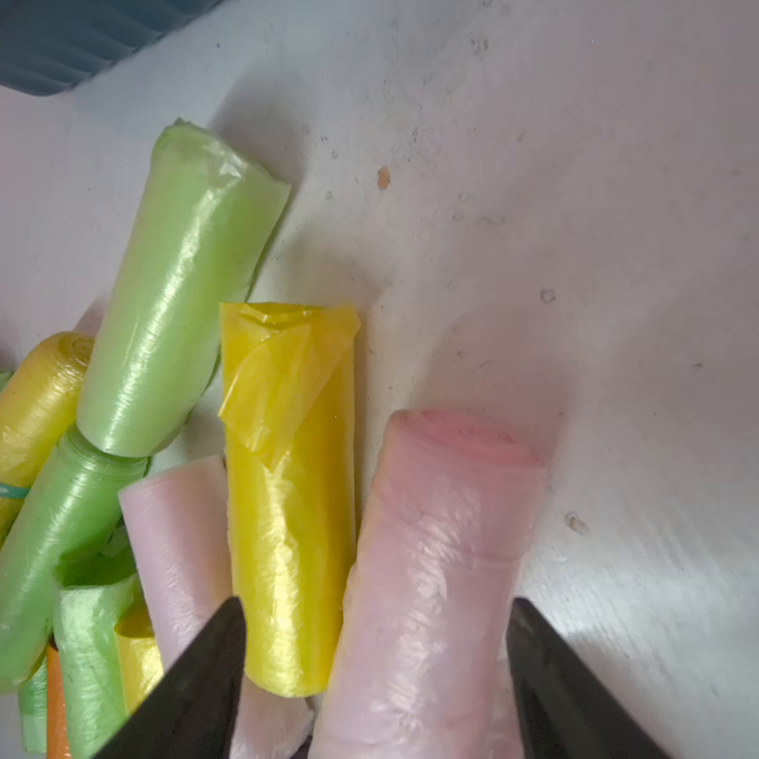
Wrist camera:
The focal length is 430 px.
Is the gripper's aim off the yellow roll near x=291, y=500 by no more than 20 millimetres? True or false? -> false
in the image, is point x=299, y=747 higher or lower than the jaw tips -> lower
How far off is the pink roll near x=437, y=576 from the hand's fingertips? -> around 34 millimetres
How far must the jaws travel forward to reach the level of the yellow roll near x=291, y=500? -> around 59 millimetres
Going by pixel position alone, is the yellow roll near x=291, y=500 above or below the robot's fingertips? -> above
